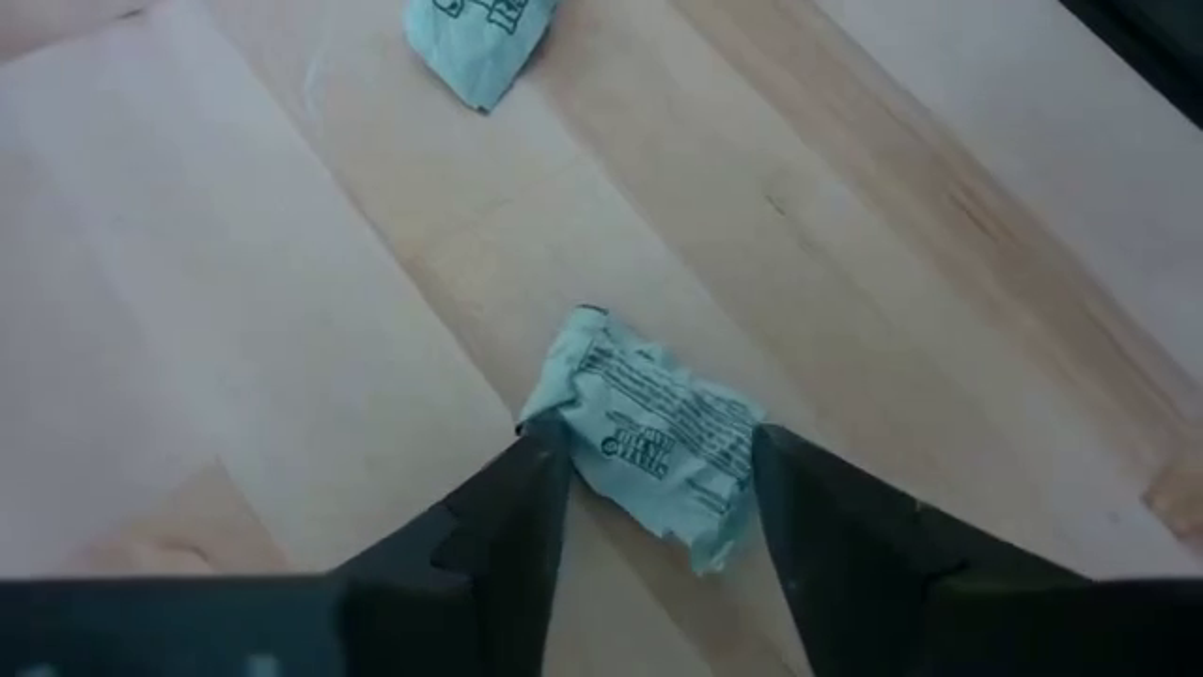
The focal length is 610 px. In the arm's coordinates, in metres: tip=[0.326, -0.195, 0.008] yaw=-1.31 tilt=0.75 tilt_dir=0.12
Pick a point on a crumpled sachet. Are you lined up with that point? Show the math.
Crumpled sachet: at (641, 433)
Where the gripper would land if lowered vertically: (663, 450)
Gap right in the picture ≈ -0.005 m
Gap up in the picture ≈ 0.001 m
Picture right, in the arm's axes = (cos(yaw), sin(yaw)) = (cos(-1.31), sin(-1.31)) = (0.258, -0.966)
Picture up, in the arm's axes = (-sin(yaw), cos(yaw)) = (0.966, 0.258)
Move = gap right × picture right + gap up × picture up = -0.005 × (0.258, -0.966) + 0.001 × (0.966, 0.258) = (0.000, 0.005) m
New position = tip + move = (0.326, -0.195) + (0.000, 0.005) = (0.326, -0.190) m
Length of the move = √(0.000² + 0.005²) = 0.005 m
Lined up (within 0.02 m)? 0.005 < 0.02, so yes
